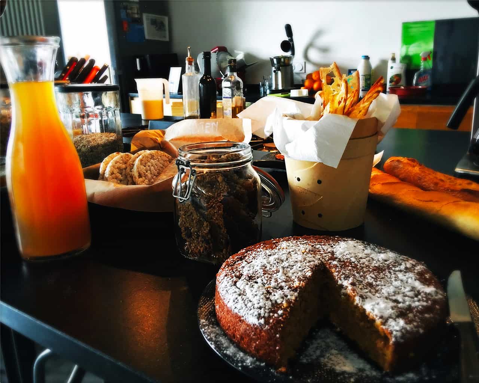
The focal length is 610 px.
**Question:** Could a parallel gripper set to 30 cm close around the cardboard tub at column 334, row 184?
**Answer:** yes

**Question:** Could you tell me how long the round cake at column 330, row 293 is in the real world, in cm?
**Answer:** 27.7 cm

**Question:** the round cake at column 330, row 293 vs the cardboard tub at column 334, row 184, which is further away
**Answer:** the cardboard tub

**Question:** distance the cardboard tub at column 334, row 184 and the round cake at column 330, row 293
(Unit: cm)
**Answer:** 23.2 cm

